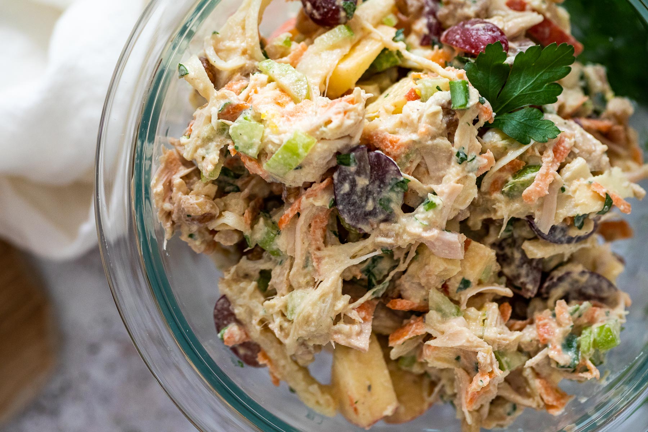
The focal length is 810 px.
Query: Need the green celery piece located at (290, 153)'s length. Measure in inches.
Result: 0.6
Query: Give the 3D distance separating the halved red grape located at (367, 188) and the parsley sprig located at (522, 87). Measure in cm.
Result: 5.7
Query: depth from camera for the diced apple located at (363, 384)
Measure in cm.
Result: 24.7
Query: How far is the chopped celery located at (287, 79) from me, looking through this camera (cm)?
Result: 22.6
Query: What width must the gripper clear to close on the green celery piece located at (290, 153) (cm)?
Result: 0.7
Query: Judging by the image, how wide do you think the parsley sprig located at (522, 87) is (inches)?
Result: 1.0
